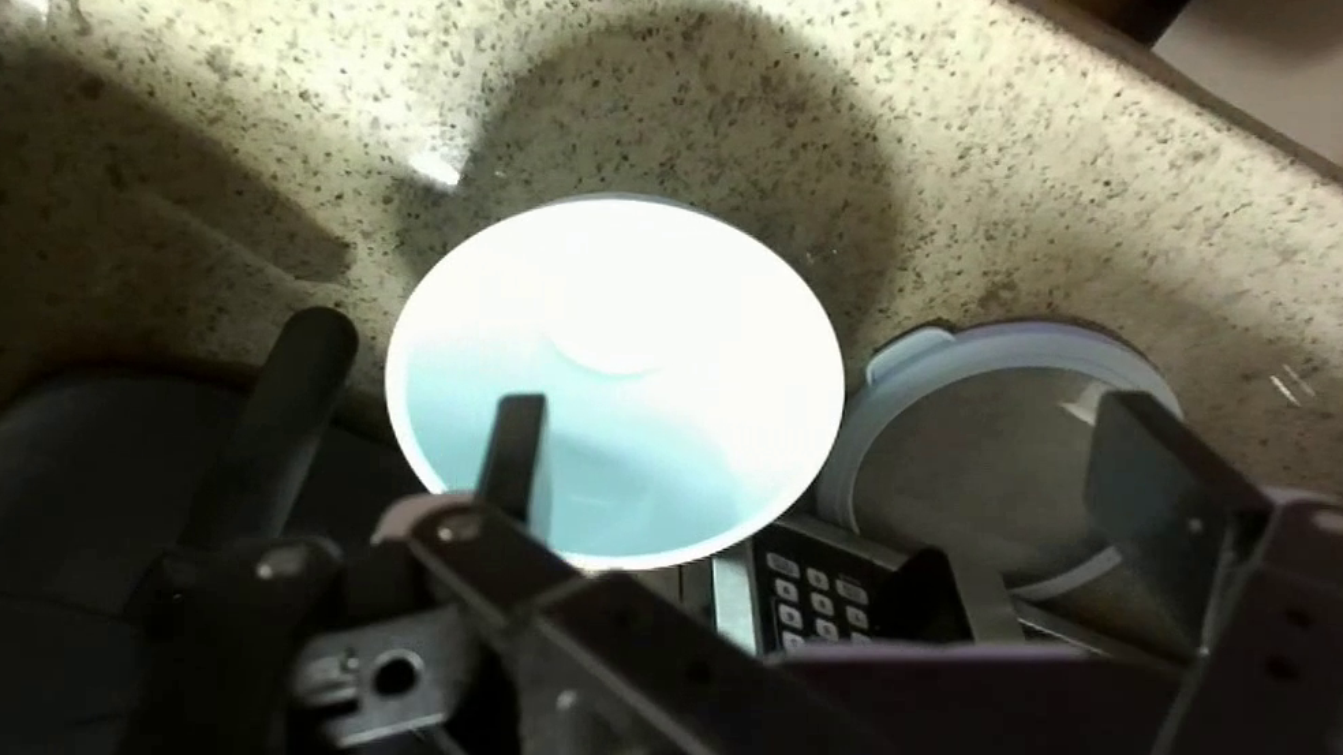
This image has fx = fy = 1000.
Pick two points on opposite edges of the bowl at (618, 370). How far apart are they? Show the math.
Physical span ≈ 18.0 cm
Edges: (425, 277), (813, 478)
Apparent span = √((813 − 425)² + (478 − 277)²) = 437 px
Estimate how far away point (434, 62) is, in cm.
41.0
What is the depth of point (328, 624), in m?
0.11
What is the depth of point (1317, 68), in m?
0.90
